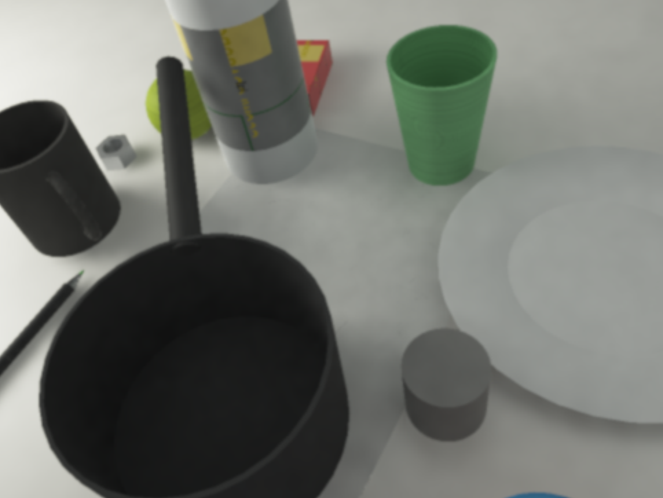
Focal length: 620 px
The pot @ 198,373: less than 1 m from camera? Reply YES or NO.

YES.

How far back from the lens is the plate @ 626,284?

~0.438 m.

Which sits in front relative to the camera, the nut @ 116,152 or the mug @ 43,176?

The mug.

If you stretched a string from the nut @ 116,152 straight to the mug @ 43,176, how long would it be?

~0.125 m.

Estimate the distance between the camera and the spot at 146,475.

~0.398 m.

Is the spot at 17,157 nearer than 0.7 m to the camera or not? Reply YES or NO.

YES.

